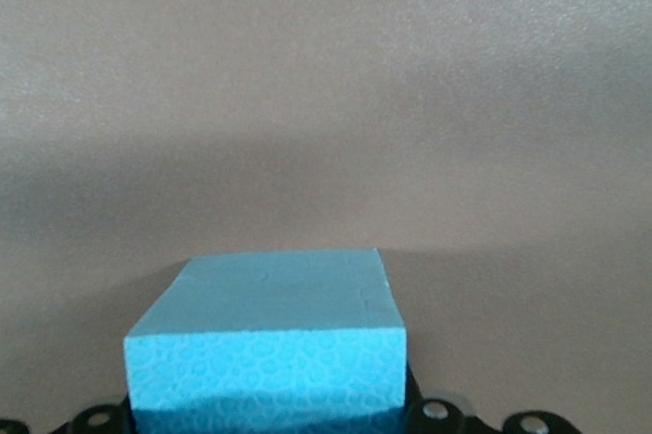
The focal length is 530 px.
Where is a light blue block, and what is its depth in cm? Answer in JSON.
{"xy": [268, 360], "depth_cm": 10.9}
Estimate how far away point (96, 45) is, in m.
0.156
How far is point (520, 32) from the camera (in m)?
0.158
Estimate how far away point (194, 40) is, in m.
0.156
